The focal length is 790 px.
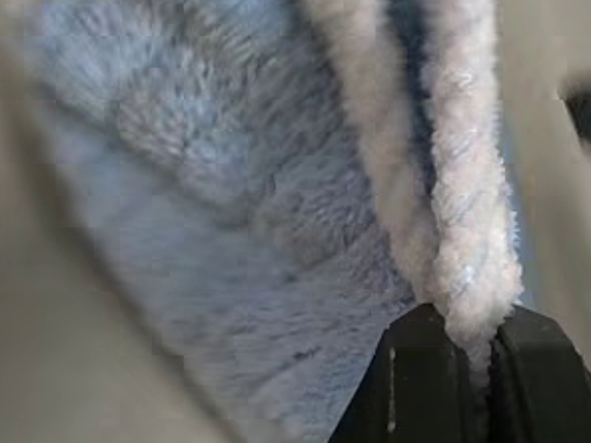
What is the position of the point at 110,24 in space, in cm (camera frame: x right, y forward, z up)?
(-2.7, 12.1, 2.9)

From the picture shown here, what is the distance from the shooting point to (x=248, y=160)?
12.6 cm

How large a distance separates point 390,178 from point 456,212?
0.012 metres

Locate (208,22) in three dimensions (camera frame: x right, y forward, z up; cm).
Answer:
(-1.2, 11.4, 2.8)

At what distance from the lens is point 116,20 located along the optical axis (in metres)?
0.120

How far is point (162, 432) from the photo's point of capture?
0.182 m

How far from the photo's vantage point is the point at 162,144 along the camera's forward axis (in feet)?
0.430

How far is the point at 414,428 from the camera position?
0.223 ft

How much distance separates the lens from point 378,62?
97mm

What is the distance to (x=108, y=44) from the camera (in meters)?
0.123

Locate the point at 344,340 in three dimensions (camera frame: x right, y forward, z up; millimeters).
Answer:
(9, 140, -21)

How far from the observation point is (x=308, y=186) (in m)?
0.122

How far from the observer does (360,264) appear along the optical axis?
0.125 meters

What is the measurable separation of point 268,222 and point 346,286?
1.7 cm
